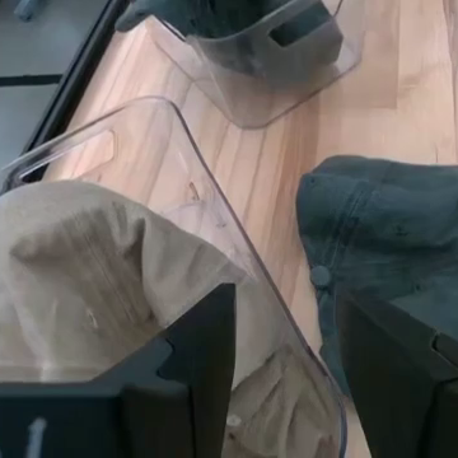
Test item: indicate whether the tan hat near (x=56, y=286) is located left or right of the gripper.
left
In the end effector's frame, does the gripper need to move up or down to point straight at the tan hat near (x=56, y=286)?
down
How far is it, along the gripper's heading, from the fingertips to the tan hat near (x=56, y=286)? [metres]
approx. 0.064m
